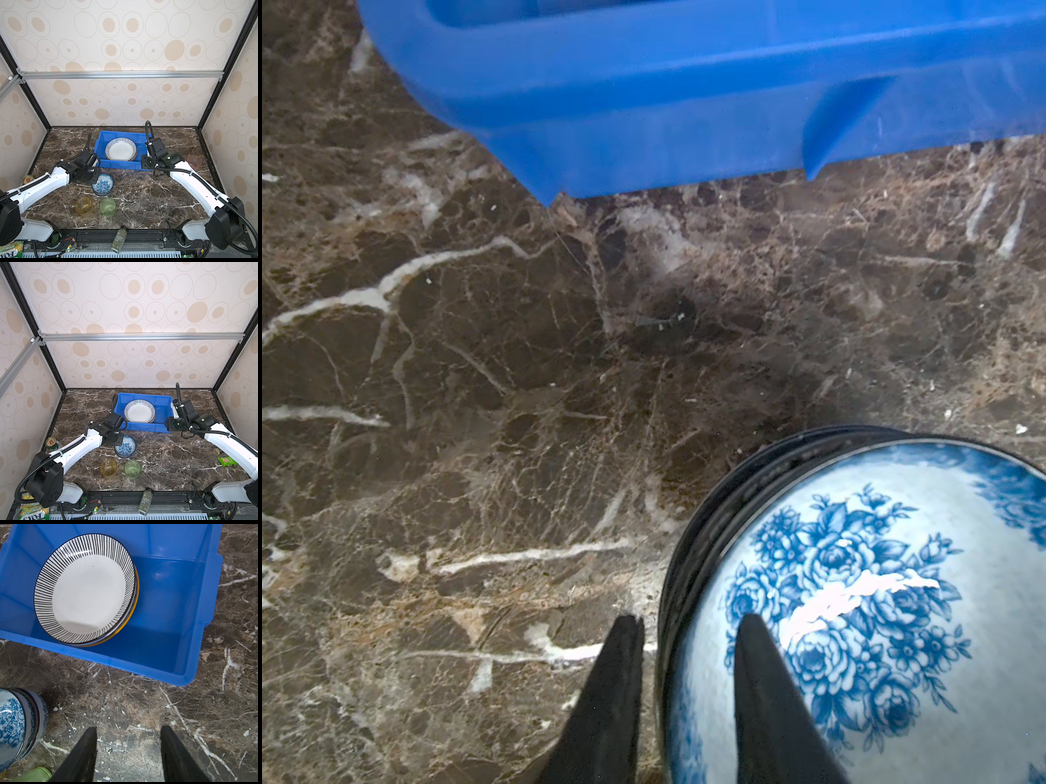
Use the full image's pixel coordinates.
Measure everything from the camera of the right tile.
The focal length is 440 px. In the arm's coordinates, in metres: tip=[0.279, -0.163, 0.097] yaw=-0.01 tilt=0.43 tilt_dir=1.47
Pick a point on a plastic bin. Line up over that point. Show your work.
Plastic bin: at (676, 89)
Going straight down, the gripper lands at: (682, 634)
Error right in the picture ≈ -0.001 m
Error up in the picture ≈ 0.106 m
Picture right, in the arm's axes = (cos(yaw), sin(yaw)) = (cos(-0.01), sin(-0.01)) = (1.000, -0.010)
Picture up, in the arm's axes = (-sin(yaw), cos(yaw)) = (0.010, 1.000)
Move = error right * picture right + error up * picture up = -0.001 * (1.000, -0.010) + 0.106 * (0.010, 1.000) = (0.000, 0.106) m
New position = tip + move = (0.279, -0.163) + (0.000, 0.106) = (0.279, -0.057) m
Length of the move = sqrt(0.000^2 + 0.106^2) = 0.106 m
Lined up already (within 0.02 m)? 0.106 >= 0.02, so no
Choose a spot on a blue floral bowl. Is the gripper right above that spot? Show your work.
Blue floral bowl: at (914, 610)
Going straight down, the gripper lands at: (682, 634)
Error right in the picture ≈ 0.076 m
Error up in the picture ≈ -0.018 m (measured in the arm's xy plane; from this camera angle, the point appears above the landing spot)
Picture right, in the arm's axes = (cos(yaw), sin(yaw)) = (cos(-0.01), sin(-0.01)) = (1.000, -0.010)
Picture up, in the arm's axes = (-sin(yaw), cos(yaw)) = (0.010, 1.000)
Move = error right * picture right + error up * picture up = 0.076 * (1.000, -0.010) + (-0.018) * (0.010, 1.000) = (0.076, -0.019) m
New position = tip + move = (0.279, -0.163) + (0.076, -0.019) = (0.355, -0.182) m
Length of the move = sqrt(0.076^2 + (-0.019)^2) = 0.078 m
Lined up (within 0.02 m)? 0.078 >= 0.02, so no
